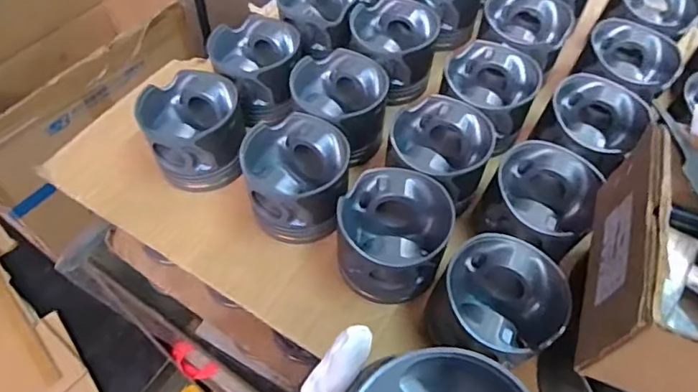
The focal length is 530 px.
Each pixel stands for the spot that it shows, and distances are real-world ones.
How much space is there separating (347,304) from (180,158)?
0.193m

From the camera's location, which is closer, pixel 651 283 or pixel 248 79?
pixel 651 283

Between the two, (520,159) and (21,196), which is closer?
(520,159)

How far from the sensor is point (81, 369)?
4.098ft

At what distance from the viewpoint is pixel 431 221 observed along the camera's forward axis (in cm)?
43.4

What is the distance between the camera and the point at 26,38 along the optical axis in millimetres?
1411

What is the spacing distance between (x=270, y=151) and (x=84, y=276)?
396mm

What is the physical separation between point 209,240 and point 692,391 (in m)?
0.381

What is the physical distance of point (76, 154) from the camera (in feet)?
1.743

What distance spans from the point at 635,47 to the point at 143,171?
0.516 metres

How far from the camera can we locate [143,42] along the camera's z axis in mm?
1177

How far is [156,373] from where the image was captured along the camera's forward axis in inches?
50.79

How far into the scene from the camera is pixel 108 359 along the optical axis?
1.273 meters

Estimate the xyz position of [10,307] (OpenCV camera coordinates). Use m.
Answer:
(-0.843, 0.278, 1.320)

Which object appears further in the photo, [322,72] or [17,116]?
[17,116]

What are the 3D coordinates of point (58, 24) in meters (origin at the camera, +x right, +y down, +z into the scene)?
(-0.792, -0.467, 1.445)

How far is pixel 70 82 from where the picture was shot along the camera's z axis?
43.42 inches

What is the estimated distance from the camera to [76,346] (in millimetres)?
1326

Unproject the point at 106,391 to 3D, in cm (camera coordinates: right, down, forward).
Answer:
(-57.3, 46.2, 125.2)

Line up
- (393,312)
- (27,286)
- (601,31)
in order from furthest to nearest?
1. (27,286)
2. (601,31)
3. (393,312)

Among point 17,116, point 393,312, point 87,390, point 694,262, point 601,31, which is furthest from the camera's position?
point 87,390

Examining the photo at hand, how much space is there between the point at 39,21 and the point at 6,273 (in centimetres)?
66.8

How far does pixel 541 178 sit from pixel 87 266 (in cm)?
58.1
